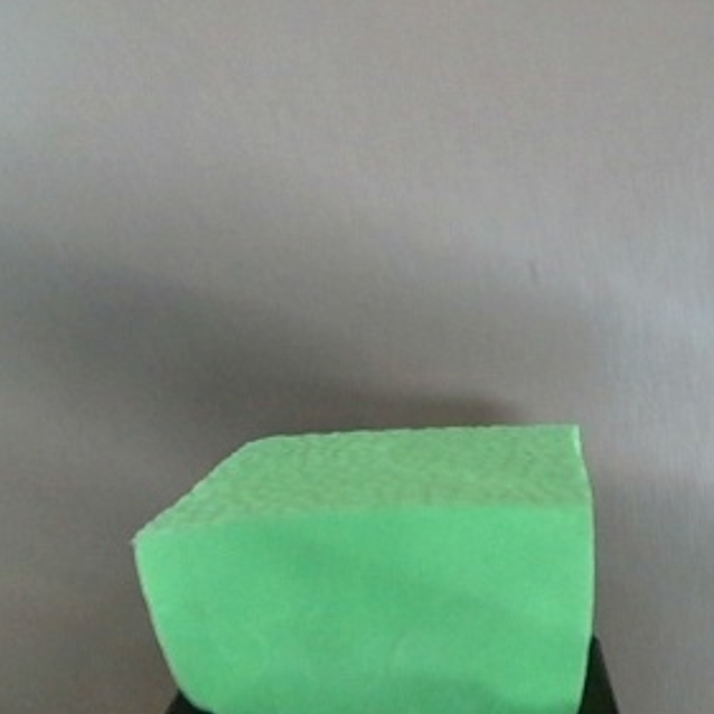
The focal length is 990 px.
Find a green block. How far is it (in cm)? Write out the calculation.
Pixel: (369, 598)
Endpoints: (183, 688), (582, 675)
Apparent span = sqrt((582 - 183)^2 + (688 - 675)^2) = 399 px
Actual span: about 5.2 cm
Depth = focal length * actual span / apparent span = 990 * 5.2 / 399 = 12.9 cm
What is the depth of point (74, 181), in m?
0.228
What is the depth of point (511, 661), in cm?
12.4
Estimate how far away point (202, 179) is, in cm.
22.7
